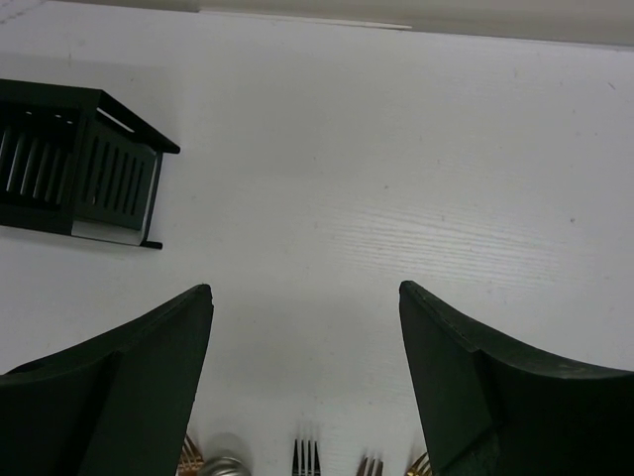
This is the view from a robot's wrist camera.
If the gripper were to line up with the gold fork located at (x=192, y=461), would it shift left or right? left
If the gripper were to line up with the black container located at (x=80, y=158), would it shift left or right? left
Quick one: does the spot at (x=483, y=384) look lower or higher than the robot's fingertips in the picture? lower
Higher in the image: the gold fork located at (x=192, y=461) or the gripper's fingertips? the gripper's fingertips
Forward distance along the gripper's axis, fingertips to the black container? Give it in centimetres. 13.8
